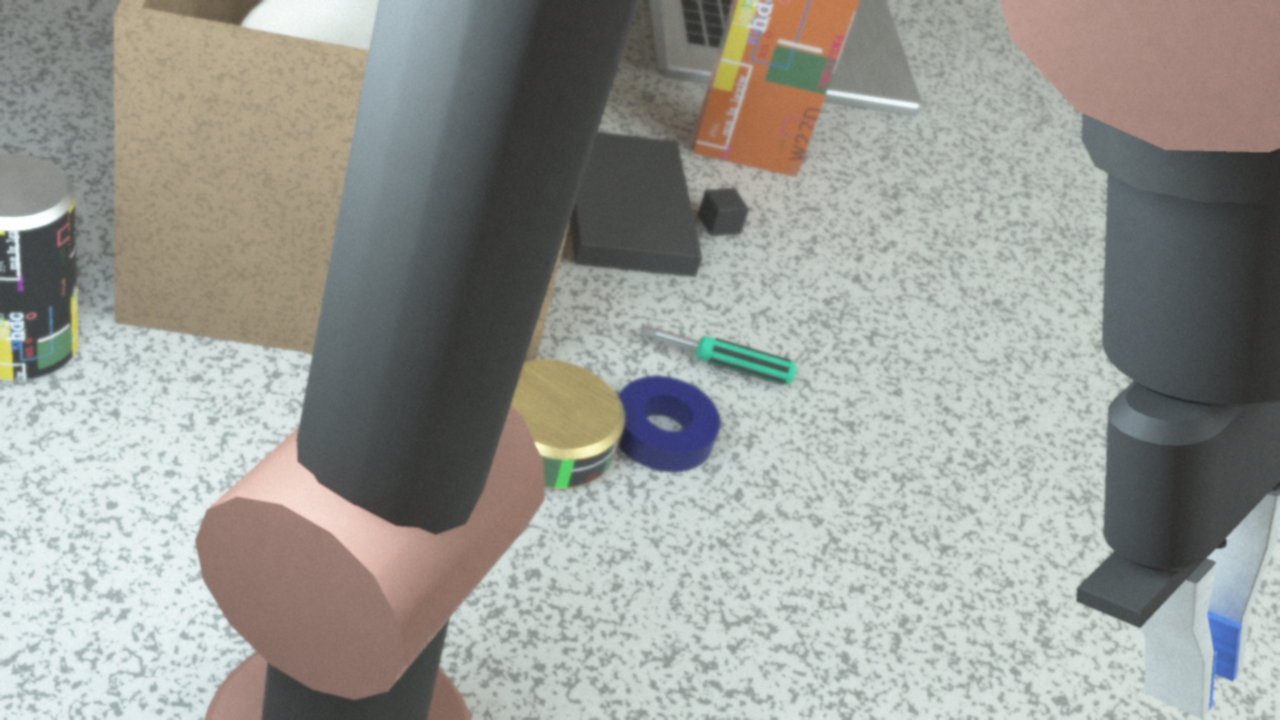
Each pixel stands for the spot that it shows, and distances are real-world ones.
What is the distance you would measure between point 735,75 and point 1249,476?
0.806 meters

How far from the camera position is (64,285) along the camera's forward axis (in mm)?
891

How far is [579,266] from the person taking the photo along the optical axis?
1.113 meters

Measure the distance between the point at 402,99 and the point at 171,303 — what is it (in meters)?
0.535

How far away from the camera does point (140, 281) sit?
0.949 meters

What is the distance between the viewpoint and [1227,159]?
1.216 feet

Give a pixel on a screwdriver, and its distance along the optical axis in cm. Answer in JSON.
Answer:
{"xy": [731, 356], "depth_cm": 105.5}

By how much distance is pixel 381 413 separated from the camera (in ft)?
1.823

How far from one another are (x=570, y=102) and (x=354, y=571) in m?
0.210

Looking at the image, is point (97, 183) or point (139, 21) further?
point (97, 183)

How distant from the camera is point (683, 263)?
1.122 metres

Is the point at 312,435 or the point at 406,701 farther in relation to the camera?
the point at 406,701

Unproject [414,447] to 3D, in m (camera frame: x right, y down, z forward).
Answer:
(-0.081, 0.032, 0.566)

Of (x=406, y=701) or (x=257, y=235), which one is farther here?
(x=257, y=235)

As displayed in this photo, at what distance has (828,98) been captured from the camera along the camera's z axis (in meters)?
1.347

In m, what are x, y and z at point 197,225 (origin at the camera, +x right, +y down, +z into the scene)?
(-0.259, -0.079, 0.921)

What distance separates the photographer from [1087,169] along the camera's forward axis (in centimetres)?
136.7

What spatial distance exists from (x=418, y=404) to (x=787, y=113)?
28.51 inches
